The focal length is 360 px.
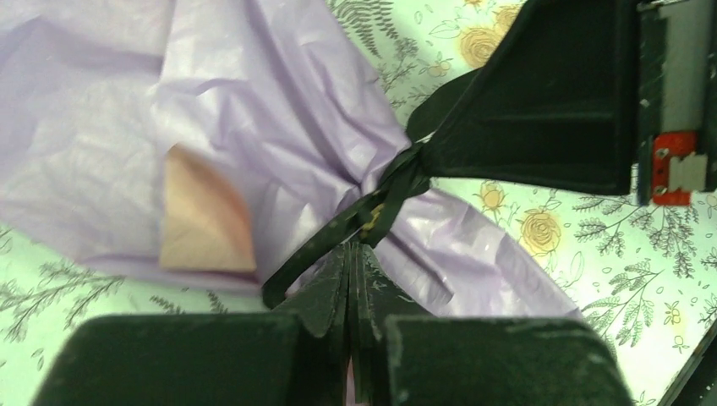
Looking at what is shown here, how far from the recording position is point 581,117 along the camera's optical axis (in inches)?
4.38

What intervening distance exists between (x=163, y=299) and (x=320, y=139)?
0.121m

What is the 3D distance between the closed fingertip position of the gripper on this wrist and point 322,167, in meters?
0.050

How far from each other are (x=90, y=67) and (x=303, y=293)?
17.8 centimetres

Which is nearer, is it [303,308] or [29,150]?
[303,308]

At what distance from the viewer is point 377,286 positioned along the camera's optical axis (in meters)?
0.095

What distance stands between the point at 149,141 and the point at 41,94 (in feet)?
0.169

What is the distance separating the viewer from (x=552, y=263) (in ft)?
0.749

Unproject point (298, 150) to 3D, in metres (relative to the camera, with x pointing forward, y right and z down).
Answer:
(0.180, -0.031, -0.028)

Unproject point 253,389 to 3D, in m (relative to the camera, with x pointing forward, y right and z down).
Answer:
(0.029, -0.009, 0.015)

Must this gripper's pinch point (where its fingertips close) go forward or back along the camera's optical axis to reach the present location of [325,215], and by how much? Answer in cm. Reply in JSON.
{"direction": "forward", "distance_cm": 2.3}

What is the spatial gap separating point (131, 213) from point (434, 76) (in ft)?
0.688

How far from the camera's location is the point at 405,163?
161 mm

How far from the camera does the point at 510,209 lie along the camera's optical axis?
9.30 inches

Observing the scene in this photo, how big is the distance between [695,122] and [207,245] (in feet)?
0.575

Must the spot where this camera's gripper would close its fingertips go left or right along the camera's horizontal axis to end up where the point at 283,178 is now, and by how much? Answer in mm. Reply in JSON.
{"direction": "left", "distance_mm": 35}

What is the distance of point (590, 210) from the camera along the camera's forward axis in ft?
0.798

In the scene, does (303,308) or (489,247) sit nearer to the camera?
(303,308)

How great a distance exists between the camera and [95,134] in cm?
17.5

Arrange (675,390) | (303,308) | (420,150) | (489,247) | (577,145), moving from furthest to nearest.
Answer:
1. (675,390)
2. (489,247)
3. (420,150)
4. (577,145)
5. (303,308)

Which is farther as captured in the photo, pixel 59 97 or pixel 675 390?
pixel 675 390

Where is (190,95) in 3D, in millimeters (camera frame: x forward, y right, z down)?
(184, -87, -57)

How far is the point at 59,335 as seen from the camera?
183 mm

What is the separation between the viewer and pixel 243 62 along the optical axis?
0.191 m

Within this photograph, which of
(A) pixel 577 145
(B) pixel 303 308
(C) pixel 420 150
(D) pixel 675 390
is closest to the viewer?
(B) pixel 303 308

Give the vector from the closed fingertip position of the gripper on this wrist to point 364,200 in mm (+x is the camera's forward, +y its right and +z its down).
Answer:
(8, 4, -22)
